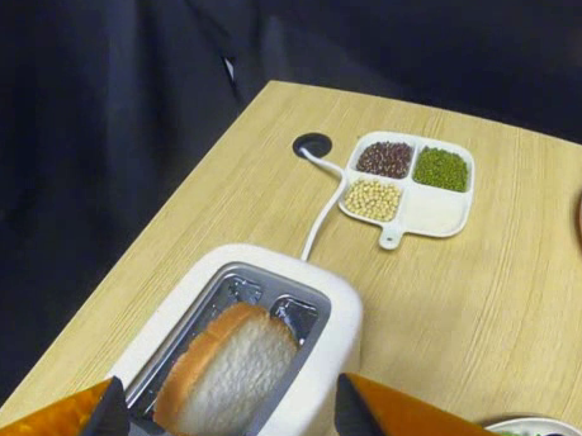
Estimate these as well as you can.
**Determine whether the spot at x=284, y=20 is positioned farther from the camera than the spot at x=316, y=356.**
yes

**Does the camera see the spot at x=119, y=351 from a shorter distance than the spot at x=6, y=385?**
yes

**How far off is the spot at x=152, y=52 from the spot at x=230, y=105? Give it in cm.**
roughly 24.2 centimetres

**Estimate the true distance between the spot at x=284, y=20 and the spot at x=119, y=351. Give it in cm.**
roughly 74.7 centimetres

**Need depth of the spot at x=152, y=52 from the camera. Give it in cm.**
roughly 77.4 centimetres

